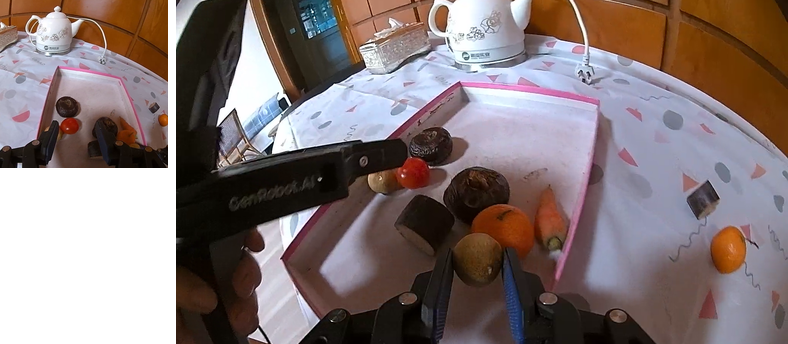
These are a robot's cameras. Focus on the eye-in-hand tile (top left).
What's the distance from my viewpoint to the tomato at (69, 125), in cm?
It's about 15.0 centimeters away.
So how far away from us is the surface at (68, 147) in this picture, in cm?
Roughly 14.1 centimeters.
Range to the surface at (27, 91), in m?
0.214 meters from the camera.
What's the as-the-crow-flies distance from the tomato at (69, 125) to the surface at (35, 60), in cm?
About 26.3 centimeters.
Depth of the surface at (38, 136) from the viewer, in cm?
Close to 12.1 centimeters.
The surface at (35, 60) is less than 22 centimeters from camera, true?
Nope.
